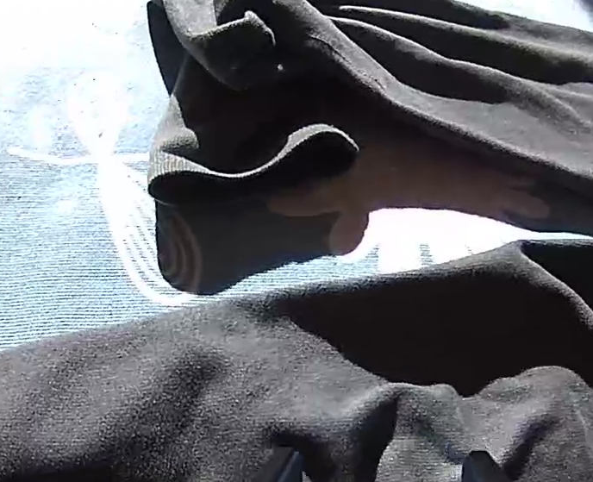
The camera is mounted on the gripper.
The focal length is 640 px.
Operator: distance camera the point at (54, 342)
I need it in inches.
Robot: 8.7 in.
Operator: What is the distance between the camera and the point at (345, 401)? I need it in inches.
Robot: 9.0 in.
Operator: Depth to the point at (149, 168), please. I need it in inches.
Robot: 10.3 in.
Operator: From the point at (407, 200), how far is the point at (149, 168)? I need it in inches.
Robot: 4.6 in.
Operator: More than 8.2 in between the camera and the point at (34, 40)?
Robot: Yes.
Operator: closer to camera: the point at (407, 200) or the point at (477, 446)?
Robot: The point at (477, 446).
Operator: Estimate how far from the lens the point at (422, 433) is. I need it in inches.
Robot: 8.9 in.
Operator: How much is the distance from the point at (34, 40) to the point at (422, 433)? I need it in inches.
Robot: 11.2 in.
